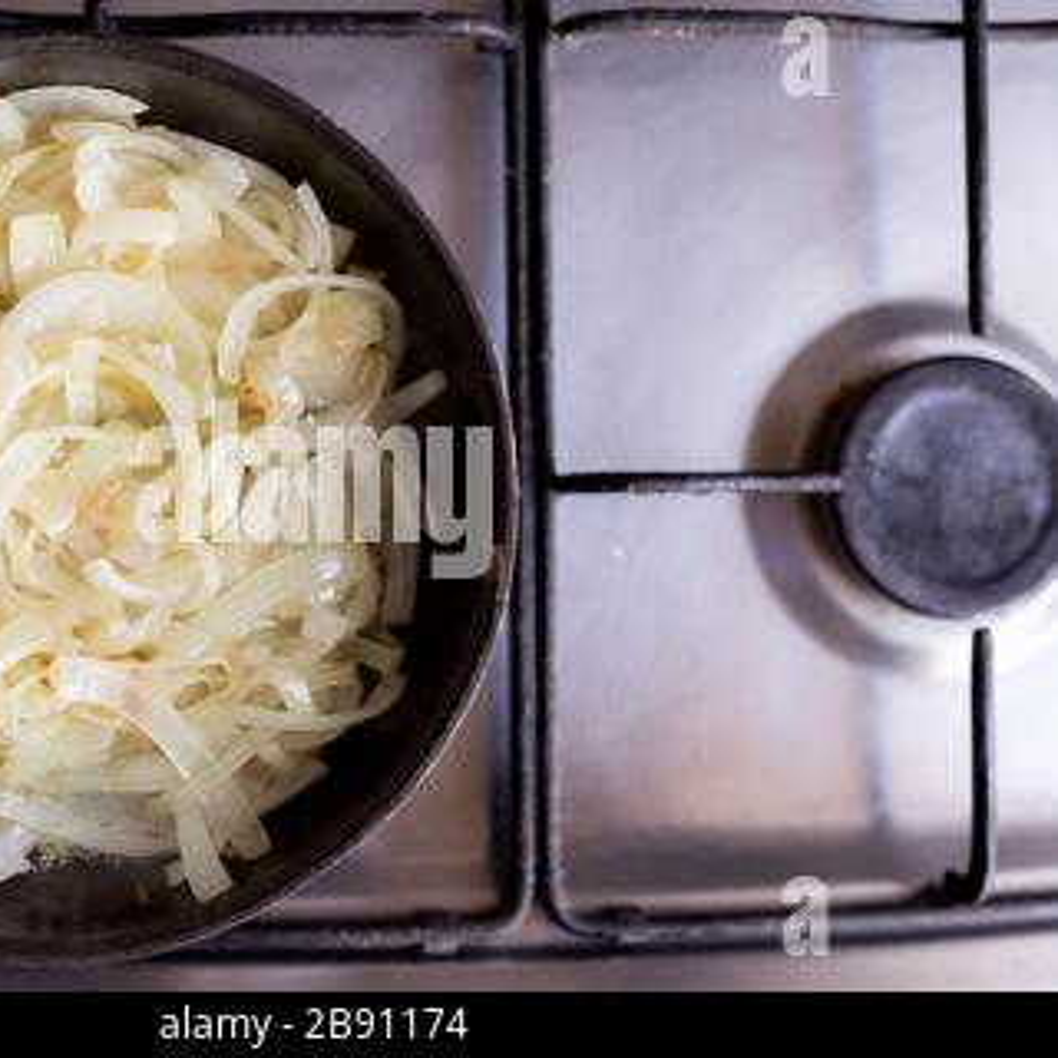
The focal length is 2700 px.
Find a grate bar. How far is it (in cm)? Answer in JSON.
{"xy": [980, 781], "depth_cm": 79.5}
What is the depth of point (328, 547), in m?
0.777
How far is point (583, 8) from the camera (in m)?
0.821
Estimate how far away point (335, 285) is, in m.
0.781
